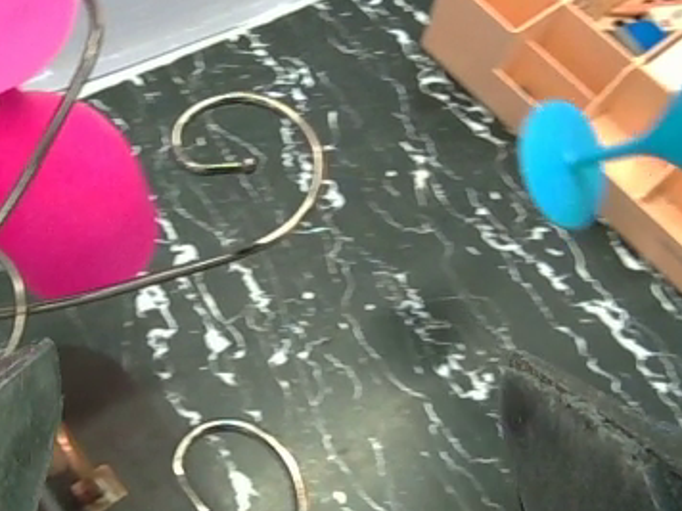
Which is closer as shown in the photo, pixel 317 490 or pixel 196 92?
pixel 317 490

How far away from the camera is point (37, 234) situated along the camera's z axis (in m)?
0.316

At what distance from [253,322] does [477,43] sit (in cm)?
31.1

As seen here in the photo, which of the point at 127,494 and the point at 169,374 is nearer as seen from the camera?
the point at 127,494

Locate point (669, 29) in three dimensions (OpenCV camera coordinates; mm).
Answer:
(313, -216, 743)

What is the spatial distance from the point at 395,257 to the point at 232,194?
0.468 feet

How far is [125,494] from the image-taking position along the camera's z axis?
479mm

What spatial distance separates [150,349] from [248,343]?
0.238ft

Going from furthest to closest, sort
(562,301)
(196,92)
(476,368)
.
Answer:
(196,92), (562,301), (476,368)

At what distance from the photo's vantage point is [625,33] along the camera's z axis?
2.372 feet

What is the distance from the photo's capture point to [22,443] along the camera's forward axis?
0.123 metres

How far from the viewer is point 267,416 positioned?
21.14 inches

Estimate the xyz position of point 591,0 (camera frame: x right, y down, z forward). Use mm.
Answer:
(224, -229, 696)

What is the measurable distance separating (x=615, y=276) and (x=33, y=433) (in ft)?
1.897

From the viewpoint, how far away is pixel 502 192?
0.656 m

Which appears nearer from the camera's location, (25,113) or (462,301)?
(25,113)

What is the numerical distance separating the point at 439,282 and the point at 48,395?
488 millimetres

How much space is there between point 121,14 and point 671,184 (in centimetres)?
49.2

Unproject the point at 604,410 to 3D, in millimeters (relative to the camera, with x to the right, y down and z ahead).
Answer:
(37, 22, 109)

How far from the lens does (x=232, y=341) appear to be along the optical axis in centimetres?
55.8

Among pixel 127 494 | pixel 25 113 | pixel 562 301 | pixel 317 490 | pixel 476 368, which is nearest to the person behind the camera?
pixel 25 113

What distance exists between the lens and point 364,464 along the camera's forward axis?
0.532 metres

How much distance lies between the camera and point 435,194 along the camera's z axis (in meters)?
0.645
